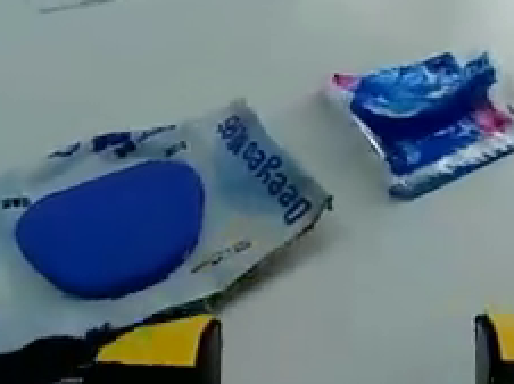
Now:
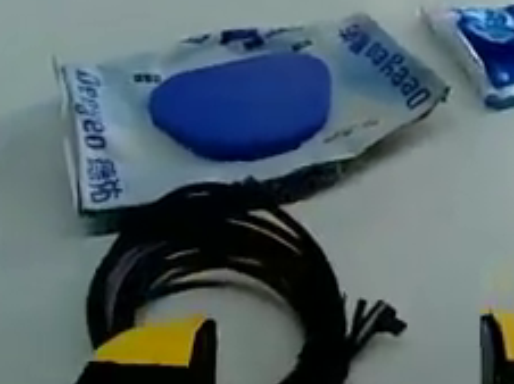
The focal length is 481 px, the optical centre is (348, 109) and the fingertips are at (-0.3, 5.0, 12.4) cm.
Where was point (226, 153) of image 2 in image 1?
[91, 291]
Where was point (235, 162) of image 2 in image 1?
[100, 301]
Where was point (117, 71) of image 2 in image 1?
out of view
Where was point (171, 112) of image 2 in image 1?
[37, 244]
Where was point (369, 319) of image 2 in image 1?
out of view
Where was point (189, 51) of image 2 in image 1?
[58, 166]
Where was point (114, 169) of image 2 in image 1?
out of view
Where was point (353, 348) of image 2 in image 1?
out of view
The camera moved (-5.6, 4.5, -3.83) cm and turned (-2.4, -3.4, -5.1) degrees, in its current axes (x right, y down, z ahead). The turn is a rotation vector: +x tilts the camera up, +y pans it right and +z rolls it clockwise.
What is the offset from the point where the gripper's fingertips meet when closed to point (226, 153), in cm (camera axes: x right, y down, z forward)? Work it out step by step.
Same point in image 1: (91, 291)
Lens distortion: too large to triangulate
Depth by eye ≈ 24.0 cm
Right of the camera ≈ -6.3 cm
Down from the camera ≈ 2.3 cm
Offset = (right, down, depth) - fingertips = (-6.3, 2.3, 24.0) - (-0.3, 5.0, 12.4) = (-6.0, -2.7, 11.6) cm
Between the fingers? no
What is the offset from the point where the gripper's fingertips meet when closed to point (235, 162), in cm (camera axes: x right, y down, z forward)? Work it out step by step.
Same point in image 1: (100, 301)
Lens distortion: too large to triangulate
Depth by eye ≈ 24.0 cm
Right of the camera ≈ -5.8 cm
Down from the camera ≈ 2.7 cm
Offset = (right, down, depth) - fingertips = (-5.8, 2.7, 24.0) - (-0.3, 5.0, 12.4) = (-5.5, -2.3, 11.6) cm
Between the fingers? no
